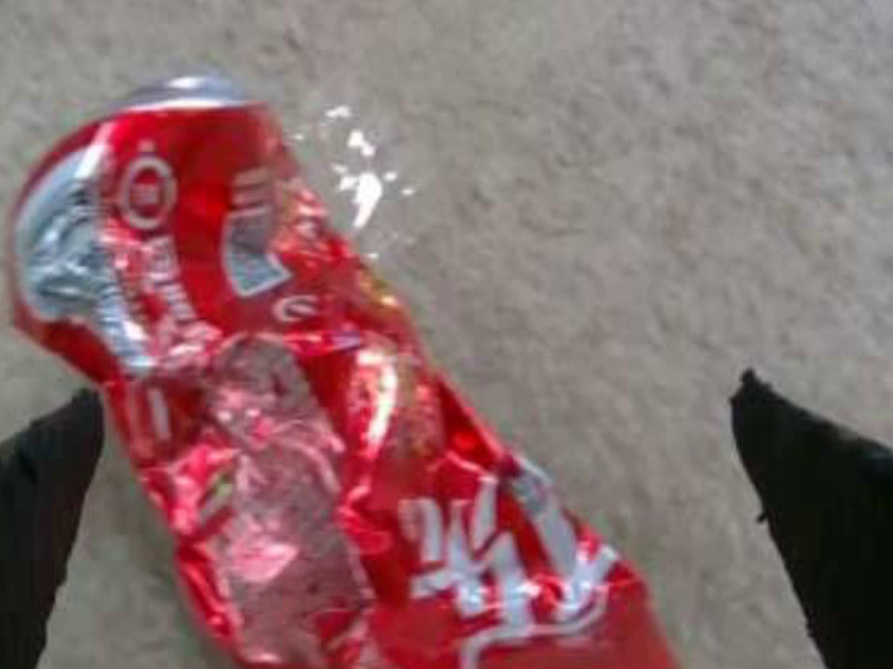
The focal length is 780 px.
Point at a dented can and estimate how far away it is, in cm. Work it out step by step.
Location: (342, 519)
Endpoints: (192, 606), (477, 415)
Size in the image = sqrt((477 - 192)^2 + (606 - 415)^2) = 343 px
Real size: about 6.1 cm
Depth = focal length * real size / size in the image = 780 * 6.1 / 343 = 13.9 cm
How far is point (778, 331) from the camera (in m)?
0.200
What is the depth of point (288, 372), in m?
0.140
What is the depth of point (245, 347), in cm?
14.0
